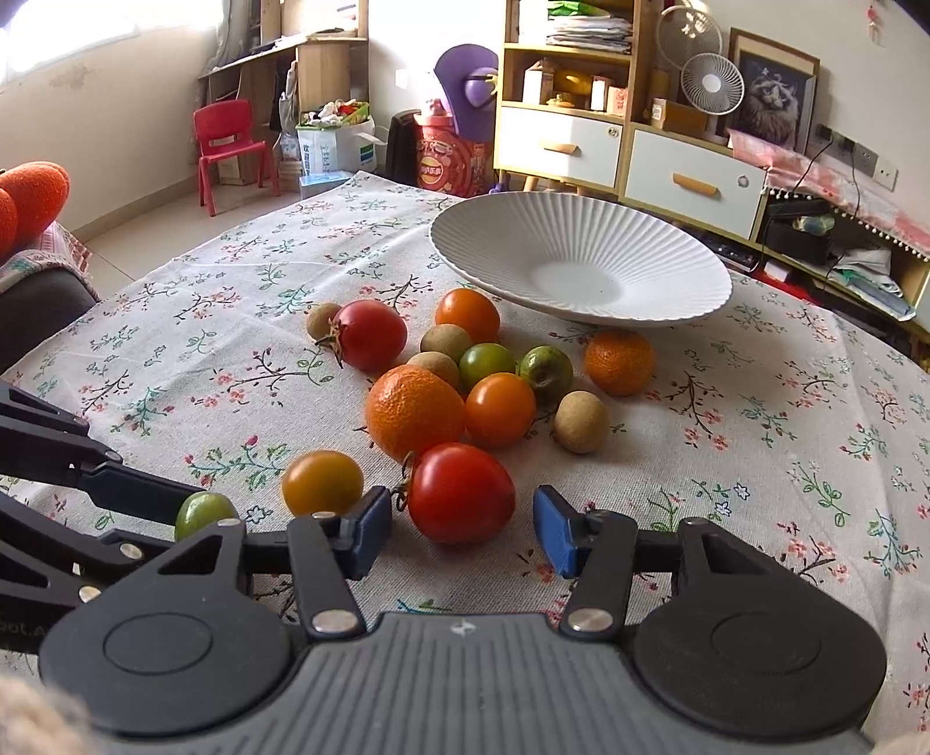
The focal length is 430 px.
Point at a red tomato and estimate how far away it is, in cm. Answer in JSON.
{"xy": [460, 499], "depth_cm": 14.1}
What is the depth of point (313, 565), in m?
0.07
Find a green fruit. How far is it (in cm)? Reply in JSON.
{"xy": [201, 509], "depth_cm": 12.8}
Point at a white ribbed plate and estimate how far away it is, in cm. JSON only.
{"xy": [563, 255], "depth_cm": 32.1}
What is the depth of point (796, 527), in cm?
14.7
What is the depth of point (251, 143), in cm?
155.6
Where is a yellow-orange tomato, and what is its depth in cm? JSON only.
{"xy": [501, 402], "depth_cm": 17.9}
